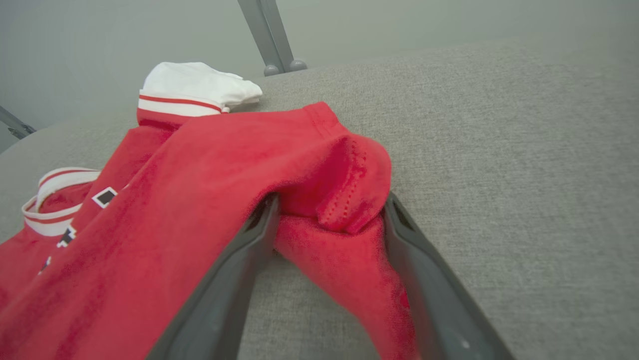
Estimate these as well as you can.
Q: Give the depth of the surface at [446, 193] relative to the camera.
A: 13cm
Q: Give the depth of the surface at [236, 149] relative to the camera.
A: 13cm
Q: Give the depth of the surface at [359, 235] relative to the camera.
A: 10cm
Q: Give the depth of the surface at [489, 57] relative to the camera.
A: 21cm
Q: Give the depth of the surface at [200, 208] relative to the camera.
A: 11cm
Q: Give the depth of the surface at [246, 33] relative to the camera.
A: 53cm
